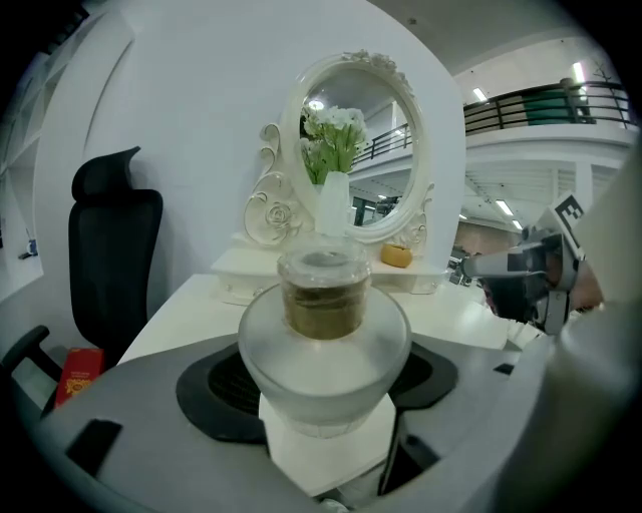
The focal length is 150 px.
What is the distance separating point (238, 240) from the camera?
0.354m

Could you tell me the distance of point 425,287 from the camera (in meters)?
0.455

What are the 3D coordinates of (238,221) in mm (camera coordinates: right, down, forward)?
(-248, -103, 413)

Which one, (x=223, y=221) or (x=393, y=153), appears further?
(x=393, y=153)

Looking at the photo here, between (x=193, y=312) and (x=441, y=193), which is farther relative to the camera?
(x=441, y=193)

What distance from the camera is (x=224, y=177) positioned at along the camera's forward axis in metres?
0.370

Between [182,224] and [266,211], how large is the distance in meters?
0.303

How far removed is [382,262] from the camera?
1.480 ft

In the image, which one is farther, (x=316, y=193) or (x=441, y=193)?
(x=441, y=193)

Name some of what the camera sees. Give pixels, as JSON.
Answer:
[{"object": "small frosted glass bottle", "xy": [324, 345]}]

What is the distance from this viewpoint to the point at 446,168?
516 millimetres

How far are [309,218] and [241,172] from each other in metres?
0.248

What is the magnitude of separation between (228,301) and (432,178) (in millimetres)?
788

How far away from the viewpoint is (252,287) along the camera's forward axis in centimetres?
27.8

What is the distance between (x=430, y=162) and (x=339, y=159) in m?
0.467

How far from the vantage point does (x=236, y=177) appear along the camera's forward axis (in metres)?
0.379

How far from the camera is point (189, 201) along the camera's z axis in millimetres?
360

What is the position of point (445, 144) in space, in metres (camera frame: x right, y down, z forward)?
(0.568, -0.511, 0.479)
